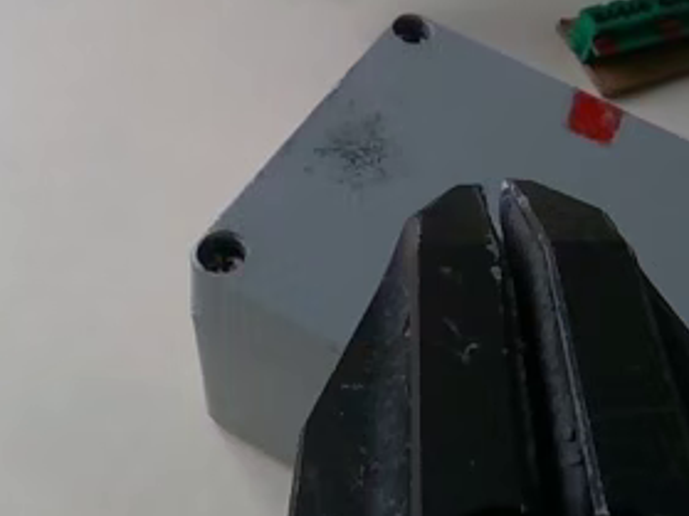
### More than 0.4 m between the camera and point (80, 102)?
no

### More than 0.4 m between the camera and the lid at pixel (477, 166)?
no

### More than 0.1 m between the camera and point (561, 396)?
no

